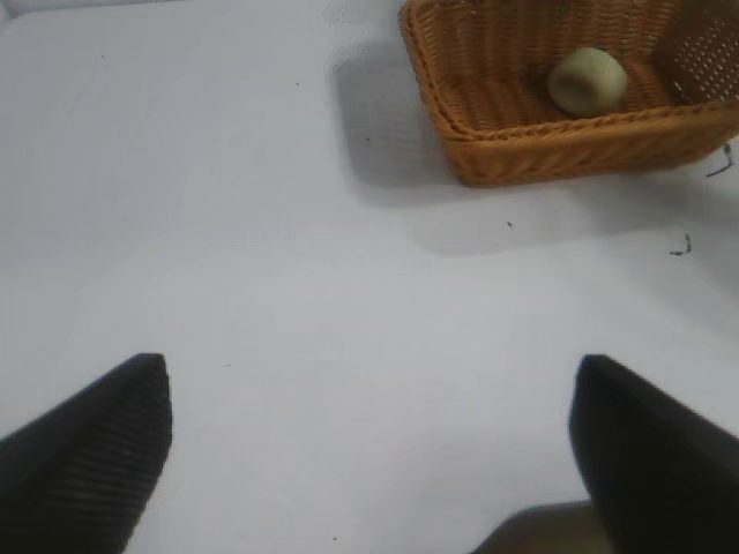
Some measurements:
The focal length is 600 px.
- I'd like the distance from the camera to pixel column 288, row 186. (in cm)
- About 45.2 cm.
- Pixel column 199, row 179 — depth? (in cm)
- About 45.7 cm.
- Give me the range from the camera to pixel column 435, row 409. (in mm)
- About 344 mm.
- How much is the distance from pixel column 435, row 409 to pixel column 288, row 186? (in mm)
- About 205 mm.
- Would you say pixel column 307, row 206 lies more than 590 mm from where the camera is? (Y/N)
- N.
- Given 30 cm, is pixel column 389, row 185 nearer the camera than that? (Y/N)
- N.
